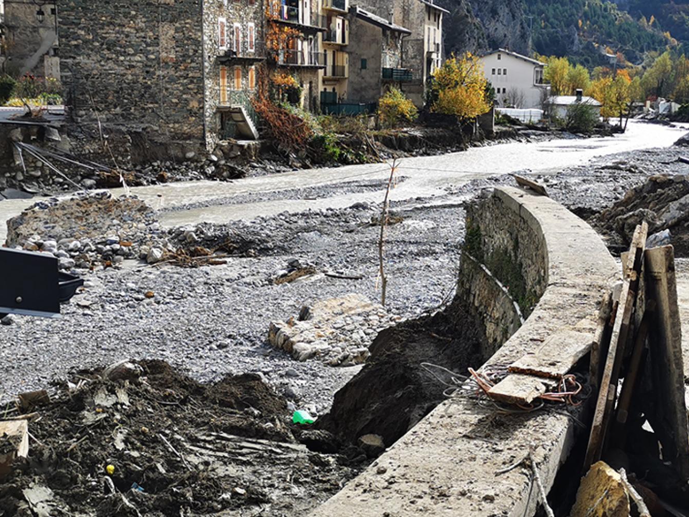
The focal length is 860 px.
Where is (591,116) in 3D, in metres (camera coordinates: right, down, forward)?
(22.75, -13.06, 78.51)

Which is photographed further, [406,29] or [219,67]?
[406,29]

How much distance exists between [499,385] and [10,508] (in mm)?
3307

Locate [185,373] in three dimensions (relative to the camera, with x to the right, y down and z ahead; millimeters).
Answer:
(-2097, 1515, 11340)

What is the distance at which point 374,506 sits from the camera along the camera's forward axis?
363 centimetres

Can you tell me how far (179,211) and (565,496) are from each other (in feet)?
79.9

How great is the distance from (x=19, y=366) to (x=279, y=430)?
18.3 feet

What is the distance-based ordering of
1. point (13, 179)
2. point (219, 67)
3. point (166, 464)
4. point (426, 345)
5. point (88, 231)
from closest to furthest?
point (166, 464) → point (426, 345) → point (88, 231) → point (13, 179) → point (219, 67)

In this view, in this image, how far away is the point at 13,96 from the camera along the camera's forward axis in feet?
141

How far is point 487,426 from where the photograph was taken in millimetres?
4428

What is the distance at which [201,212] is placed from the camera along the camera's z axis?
27517 millimetres

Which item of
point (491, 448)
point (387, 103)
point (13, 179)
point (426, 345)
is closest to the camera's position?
point (491, 448)

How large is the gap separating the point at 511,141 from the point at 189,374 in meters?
54.9

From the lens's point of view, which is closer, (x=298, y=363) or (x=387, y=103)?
(x=298, y=363)

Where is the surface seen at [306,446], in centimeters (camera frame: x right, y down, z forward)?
(-34, 166, 760)

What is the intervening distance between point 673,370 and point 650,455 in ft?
1.84

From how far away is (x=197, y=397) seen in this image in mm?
8797

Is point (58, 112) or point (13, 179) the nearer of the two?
point (13, 179)

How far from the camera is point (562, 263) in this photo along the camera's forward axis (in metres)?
7.45

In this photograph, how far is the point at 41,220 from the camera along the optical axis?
74.3ft

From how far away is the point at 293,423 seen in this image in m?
8.96

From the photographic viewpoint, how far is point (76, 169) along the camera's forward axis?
33555mm

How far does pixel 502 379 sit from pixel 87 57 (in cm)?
3363
